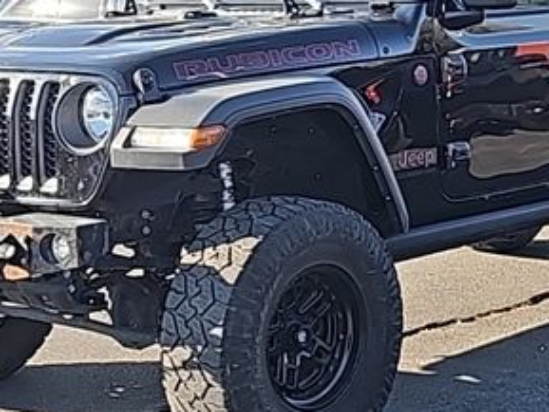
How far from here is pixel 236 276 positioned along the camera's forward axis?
16.6 ft

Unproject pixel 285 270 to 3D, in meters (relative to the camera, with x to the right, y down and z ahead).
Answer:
(0.04, 0.21, 5.12)

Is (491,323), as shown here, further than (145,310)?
Yes

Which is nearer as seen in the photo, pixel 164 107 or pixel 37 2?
pixel 164 107

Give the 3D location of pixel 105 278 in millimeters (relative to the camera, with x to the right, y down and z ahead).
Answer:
(-569, 243, 5376)

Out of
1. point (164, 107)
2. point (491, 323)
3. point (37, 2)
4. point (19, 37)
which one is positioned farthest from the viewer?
point (37, 2)

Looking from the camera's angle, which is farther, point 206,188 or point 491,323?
point 491,323

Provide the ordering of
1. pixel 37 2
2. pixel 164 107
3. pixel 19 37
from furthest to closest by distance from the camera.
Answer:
pixel 37 2 > pixel 19 37 > pixel 164 107

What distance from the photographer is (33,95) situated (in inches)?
211

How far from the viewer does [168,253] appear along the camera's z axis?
5.54m

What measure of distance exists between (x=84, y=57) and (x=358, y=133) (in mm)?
997

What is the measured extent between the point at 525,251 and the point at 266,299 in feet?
13.5

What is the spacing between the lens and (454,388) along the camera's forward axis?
627cm

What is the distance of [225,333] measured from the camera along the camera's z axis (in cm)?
501

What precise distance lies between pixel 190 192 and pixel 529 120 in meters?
1.62

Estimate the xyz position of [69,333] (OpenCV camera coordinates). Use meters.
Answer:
(-0.95, 0.59, 7.37)

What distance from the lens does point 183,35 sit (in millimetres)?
5744

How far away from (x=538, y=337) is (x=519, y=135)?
110 centimetres

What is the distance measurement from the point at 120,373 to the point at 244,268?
1757mm

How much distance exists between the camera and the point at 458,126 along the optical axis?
6.13 meters

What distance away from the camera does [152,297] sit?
5549 mm

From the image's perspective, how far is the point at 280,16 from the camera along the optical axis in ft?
20.1

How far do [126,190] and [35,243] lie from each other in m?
0.36
